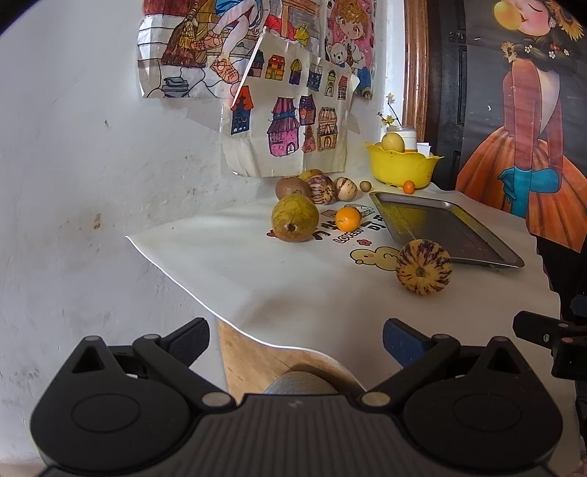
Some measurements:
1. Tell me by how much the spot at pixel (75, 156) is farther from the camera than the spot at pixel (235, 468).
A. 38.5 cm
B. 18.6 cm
B. 18.6 cm
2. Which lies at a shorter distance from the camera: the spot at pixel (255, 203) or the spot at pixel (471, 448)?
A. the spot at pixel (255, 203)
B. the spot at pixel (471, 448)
B. the spot at pixel (471, 448)
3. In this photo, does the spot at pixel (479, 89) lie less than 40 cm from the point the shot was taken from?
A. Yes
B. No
B. No
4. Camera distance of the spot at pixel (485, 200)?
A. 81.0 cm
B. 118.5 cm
A. 81.0 cm
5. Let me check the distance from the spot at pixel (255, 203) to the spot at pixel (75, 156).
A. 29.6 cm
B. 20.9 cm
A. 29.6 cm
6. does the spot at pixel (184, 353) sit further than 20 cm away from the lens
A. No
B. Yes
A. No
